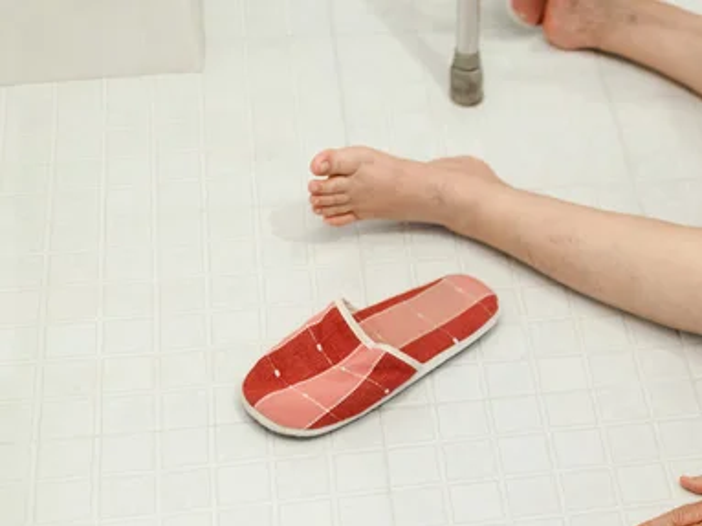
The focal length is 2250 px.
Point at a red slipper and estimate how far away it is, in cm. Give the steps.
Location: (365, 356)
Endpoints: (248, 411), (495, 294)
Size in pixels = sqrt((495 - 248)^2 + (411 - 294)^2) = 273 px
True size: about 26.0 cm
Depth = focal length * true size / size in pixels = 2250 * 26.0 / 273 = 214.3 cm
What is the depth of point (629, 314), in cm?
224.6
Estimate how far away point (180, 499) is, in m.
2.053
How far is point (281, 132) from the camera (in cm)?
236.3
